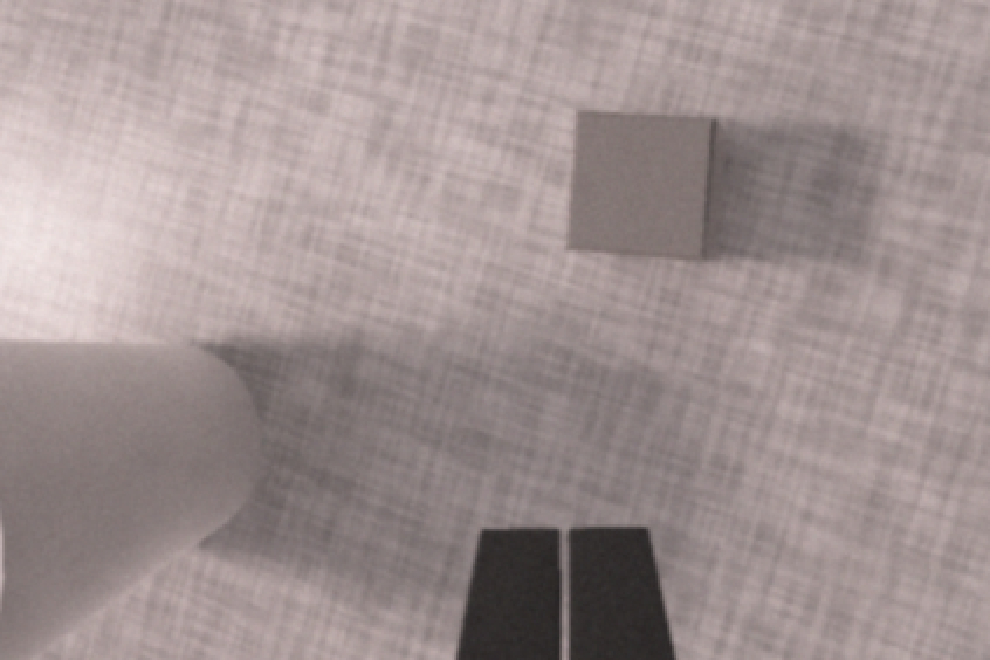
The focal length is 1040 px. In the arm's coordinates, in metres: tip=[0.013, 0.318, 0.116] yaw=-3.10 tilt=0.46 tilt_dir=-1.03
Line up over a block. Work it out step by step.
Block: pixel (647, 186)
Where the gripper would land: (725, 358)
Error right in the image ≈ -0.014 m
Error up in the image ≈ 0.043 m
Image right, in the arm's axes = (cos(yaw), sin(yaw)) = (cos(-3.10), sin(-3.10)) = (-0.999, -0.042)
Image up, in the arm's axes = (-sin(yaw), cos(yaw)) = (0.042, -0.999)
Move = error right × image right + error up × image up = -0.014 × (-0.999, -0.042) + 0.043 × (0.042, -0.999) = (0.016, -0.042) m
New position = tip + move = (0.013, 0.318) + (0.016, -0.042) = (0.029, 0.276) m
Distance to move = √(0.016² + (-0.042)²) = 0.045 m
Lined up before moving (within 0.02 m)? 0.045 ≥ 0.02, so no
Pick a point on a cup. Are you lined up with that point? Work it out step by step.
Cup: pixel (55, 492)
Where the gripper would land: (725, 358)
Error right in the image ≈ -0.122 m
Error up in the image ≈ -0.017 m
Image right, in the arm's axes = (cos(yaw), sin(yaw)) = (cos(-3.10), sin(-3.10)) = (-0.999, -0.042)
Image up, in the arm's axes = (-sin(yaw), cos(yaw)) = (0.042, -0.999)
Move = error right × image right + error up × image up = -0.122 × (-0.999, -0.042) + (-0.017) × (0.042, -0.999) = (0.121, 0.022) m
New position = tip + move = (0.013, 0.318) + (0.121, 0.022) = (0.134, 0.340) m
Distance to move = √(0.121² + 0.022²) = 0.123 m
Lined up (within 0.02 m)? 0.123 ≥ 0.02, so no
